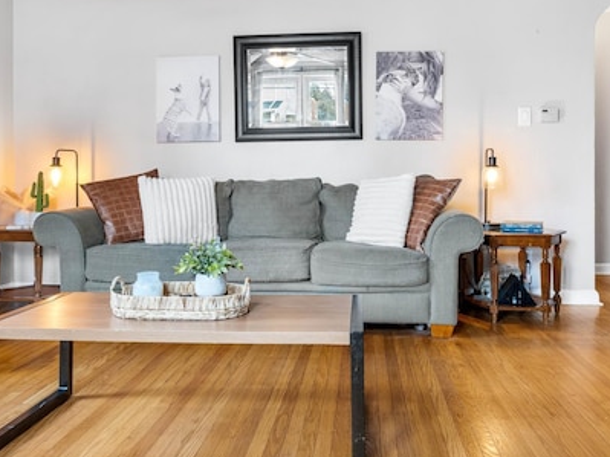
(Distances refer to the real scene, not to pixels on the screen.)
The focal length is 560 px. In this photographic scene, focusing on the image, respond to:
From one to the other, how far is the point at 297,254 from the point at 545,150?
77.8 inches

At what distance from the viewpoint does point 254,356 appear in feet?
9.06

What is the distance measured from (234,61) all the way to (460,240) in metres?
2.13

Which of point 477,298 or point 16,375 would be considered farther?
point 477,298

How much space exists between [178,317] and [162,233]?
1721mm

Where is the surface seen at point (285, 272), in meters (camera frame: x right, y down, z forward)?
(-0.11, 0.24, 3.14)

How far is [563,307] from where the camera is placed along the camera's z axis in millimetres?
3705

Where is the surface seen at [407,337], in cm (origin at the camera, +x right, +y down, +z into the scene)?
(56, 59, 304)

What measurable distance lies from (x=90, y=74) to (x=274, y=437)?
3.30m

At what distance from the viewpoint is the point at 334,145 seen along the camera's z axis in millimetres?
3993

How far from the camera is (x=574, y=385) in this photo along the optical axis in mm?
2243

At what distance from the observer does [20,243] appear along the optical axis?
428 cm

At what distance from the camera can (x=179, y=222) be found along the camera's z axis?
3.46 meters

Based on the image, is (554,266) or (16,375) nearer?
(16,375)

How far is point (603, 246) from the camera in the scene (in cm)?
502

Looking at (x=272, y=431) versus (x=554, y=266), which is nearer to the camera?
(x=272, y=431)

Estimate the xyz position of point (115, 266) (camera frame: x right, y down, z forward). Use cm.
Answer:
(-106, 21, 323)

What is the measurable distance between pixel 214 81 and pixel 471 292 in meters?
2.31

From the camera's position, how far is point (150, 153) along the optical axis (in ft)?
13.6

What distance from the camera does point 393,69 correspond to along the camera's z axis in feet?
12.8

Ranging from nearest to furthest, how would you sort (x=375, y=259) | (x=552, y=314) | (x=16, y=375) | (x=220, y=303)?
(x=220, y=303) < (x=16, y=375) < (x=375, y=259) < (x=552, y=314)

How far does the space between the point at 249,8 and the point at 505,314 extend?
9.01 feet

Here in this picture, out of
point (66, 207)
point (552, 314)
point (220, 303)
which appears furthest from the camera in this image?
point (66, 207)
